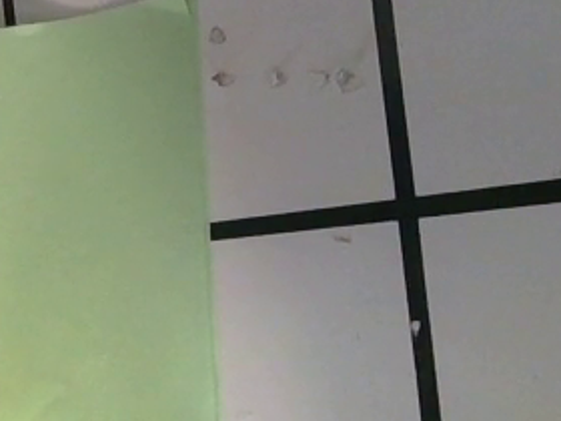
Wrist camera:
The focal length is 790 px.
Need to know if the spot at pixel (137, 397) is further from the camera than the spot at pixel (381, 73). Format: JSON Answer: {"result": true}
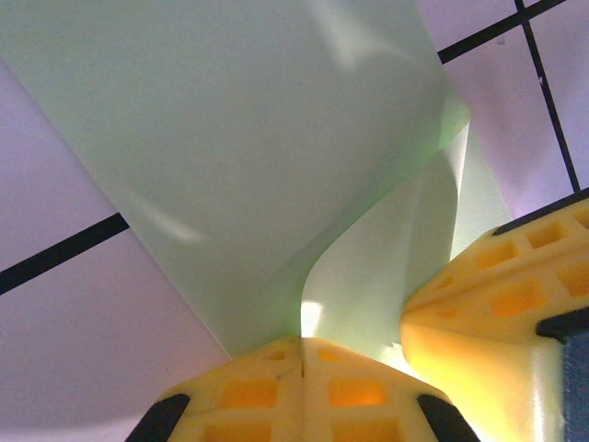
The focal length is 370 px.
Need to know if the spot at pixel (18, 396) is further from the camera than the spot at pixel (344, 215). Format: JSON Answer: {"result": false}
